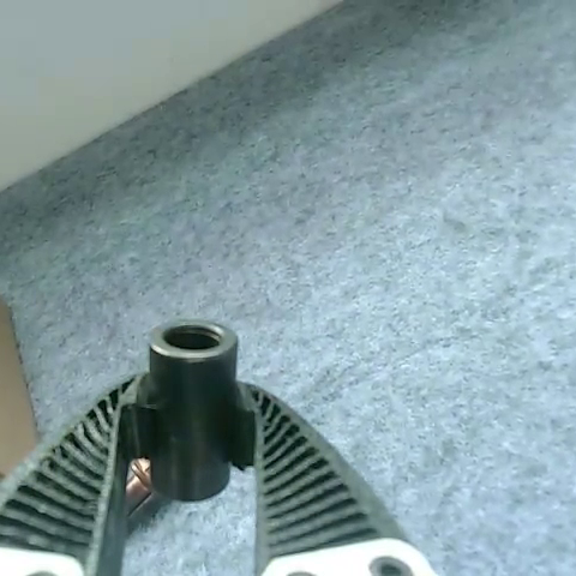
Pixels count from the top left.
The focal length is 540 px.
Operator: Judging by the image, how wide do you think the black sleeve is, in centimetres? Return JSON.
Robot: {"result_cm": 2.3}
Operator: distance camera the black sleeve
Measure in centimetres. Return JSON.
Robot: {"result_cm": 10.7}
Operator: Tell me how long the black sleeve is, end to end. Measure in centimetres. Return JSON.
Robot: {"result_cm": 3.7}
